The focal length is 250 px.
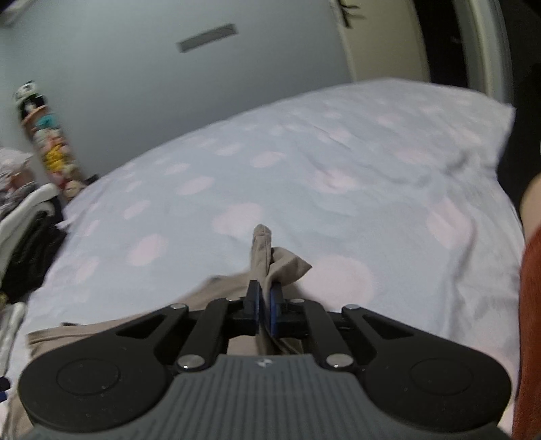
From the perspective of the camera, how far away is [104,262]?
371mm

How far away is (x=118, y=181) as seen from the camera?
0.785 m

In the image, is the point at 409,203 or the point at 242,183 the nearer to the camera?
the point at 409,203

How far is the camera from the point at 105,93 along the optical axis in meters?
1.480

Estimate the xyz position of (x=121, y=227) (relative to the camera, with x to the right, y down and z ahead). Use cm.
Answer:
(-29.3, -0.1, 45.7)

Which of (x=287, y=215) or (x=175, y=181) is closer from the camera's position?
(x=287, y=215)

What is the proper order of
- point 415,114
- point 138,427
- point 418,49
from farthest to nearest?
point 418,49, point 415,114, point 138,427

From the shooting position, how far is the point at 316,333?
7.2 centimetres

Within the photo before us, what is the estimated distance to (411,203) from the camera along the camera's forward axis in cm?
26.7

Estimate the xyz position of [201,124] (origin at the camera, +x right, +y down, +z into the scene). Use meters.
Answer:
(-0.490, -0.776, 1.755)

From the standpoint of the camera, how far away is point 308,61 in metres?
1.602

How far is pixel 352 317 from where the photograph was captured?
8.2 cm

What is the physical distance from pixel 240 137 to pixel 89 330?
60.8 cm

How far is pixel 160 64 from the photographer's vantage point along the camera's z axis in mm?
1476

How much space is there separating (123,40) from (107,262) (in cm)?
190.9

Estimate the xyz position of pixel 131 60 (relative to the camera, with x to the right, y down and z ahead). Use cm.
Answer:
(-101.3, -125.3, 139.8)

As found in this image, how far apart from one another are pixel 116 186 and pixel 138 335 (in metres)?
0.835

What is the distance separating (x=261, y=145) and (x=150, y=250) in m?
0.355

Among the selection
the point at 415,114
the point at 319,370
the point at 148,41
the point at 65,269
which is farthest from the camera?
the point at 148,41

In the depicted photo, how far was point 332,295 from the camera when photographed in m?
0.209

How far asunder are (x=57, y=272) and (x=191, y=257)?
0.371 meters

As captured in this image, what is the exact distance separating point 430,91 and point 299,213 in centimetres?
75.7

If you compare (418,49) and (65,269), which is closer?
(65,269)
